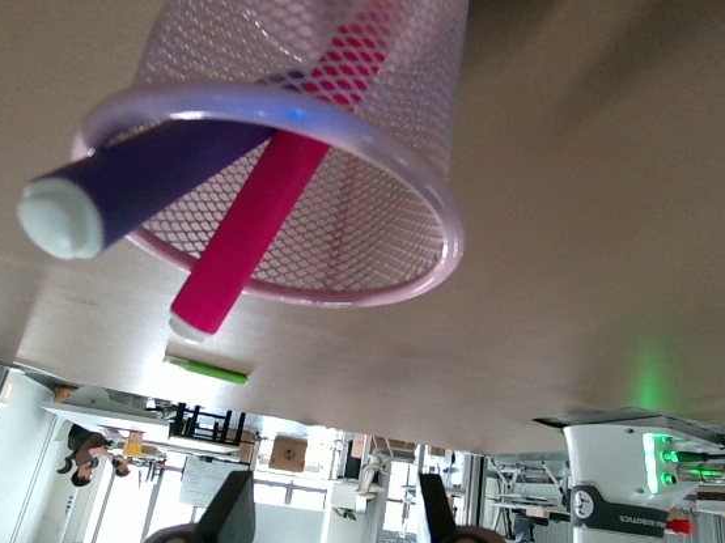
The purple pen at pixel (145, 178), relative to the gripper: left side or right side? left
Tell me how far into the scene the magenta pen at pixel (271, 196) sits, measured from the camera. 5.0 in
Looking at this frame, should the TCP go left to align with the magenta pen at pixel (271, 196)? yep
